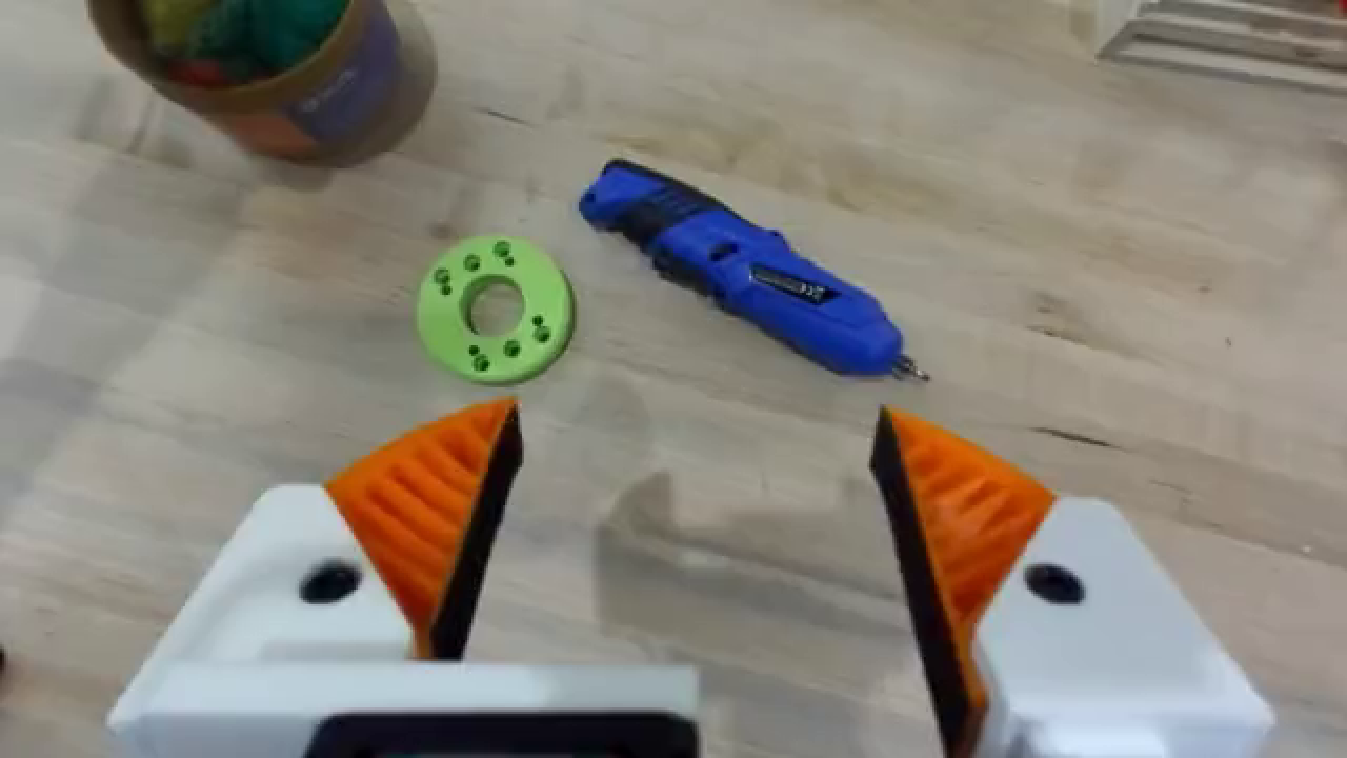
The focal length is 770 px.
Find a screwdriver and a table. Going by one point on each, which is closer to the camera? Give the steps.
Screwdriver: pixel (750, 268), depth ≈ 36.9 cm
Table: pixel (1179, 316), depth ≈ 40.6 cm
Comparison: 36.9 < 40.6
Closer: screwdriver
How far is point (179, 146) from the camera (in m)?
0.423
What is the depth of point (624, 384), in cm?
39.7
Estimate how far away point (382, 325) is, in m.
0.403
